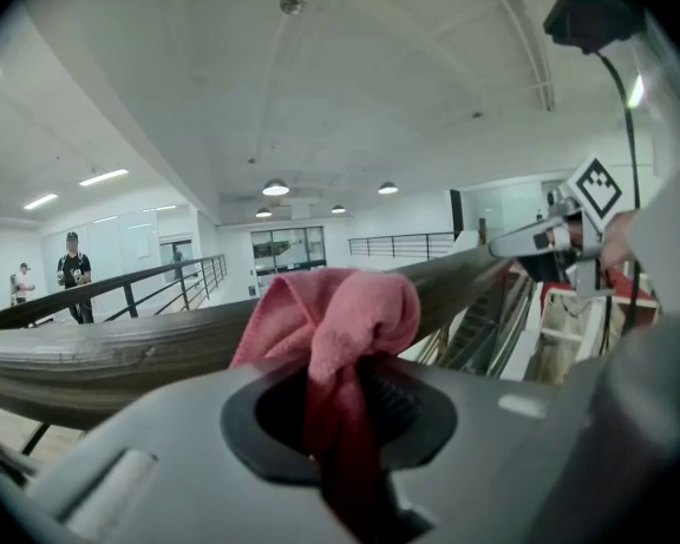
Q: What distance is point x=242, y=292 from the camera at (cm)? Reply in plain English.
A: In this image, the depth of point x=242, y=292 is roughly 662cm.
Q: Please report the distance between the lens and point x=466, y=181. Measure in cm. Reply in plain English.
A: Looking through the camera, point x=466, y=181 is about 362cm away.
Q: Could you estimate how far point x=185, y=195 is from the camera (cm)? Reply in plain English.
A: The camera sees point x=185, y=195 at a depth of 219cm.
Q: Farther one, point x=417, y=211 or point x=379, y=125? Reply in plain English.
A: Between point x=417, y=211 and point x=379, y=125, the object deeper in the scene is point x=417, y=211.
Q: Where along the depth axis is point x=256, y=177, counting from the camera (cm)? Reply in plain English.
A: The z-distance from the camera to point x=256, y=177 is 479cm.
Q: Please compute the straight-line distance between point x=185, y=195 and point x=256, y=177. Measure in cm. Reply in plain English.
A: As the crow flies, point x=185, y=195 to point x=256, y=177 is 311cm.
